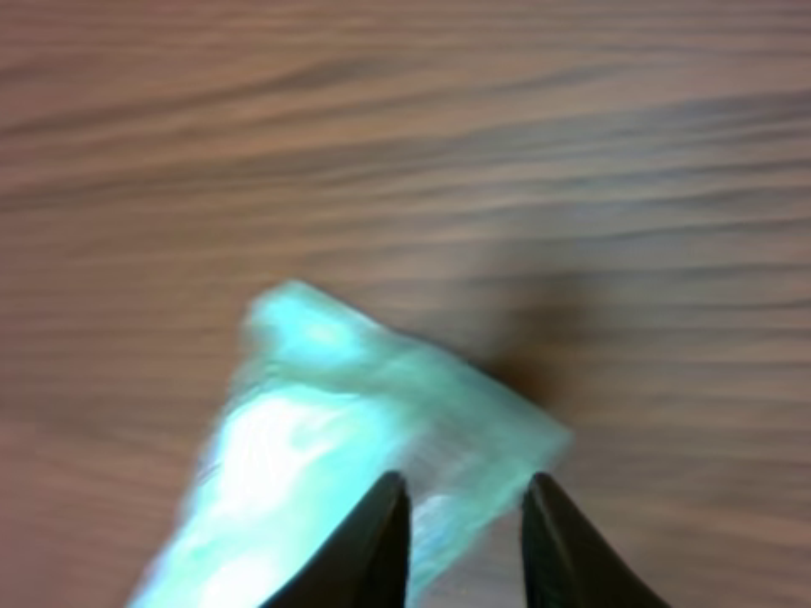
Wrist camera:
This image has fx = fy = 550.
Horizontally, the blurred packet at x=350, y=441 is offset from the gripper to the left.
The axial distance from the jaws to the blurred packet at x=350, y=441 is 2 in.
